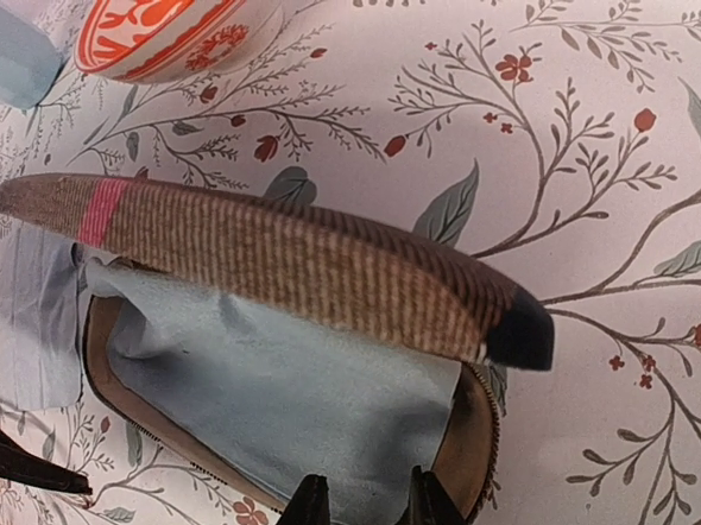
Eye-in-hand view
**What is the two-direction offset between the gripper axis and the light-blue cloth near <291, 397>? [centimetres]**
About 2.3 centimeters left and 0.6 centimeters up.

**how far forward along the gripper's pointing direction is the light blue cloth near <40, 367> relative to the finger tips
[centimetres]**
Something like 8.7 centimeters.

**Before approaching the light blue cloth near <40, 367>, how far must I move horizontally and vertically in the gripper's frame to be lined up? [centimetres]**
It's 19.6 centimeters left and 4.0 centimeters down.

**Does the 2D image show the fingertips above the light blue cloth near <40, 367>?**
No.

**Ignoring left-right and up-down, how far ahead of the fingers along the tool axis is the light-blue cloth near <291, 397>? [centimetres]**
2.9 centimeters from the fingertips.

